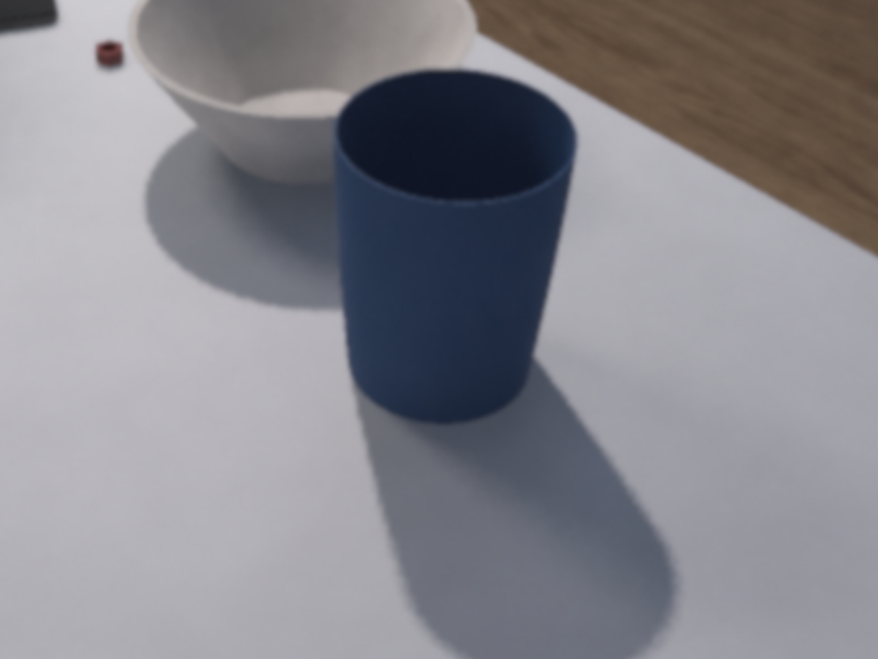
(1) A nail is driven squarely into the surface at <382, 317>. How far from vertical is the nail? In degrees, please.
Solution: 87
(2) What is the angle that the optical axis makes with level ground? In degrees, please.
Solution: 41
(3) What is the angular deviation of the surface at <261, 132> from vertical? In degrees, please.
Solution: 32
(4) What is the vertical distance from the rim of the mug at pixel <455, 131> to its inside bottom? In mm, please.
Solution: 115
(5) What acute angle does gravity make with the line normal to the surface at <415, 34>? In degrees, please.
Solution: 57
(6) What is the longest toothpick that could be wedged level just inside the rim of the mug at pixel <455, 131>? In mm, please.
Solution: 93
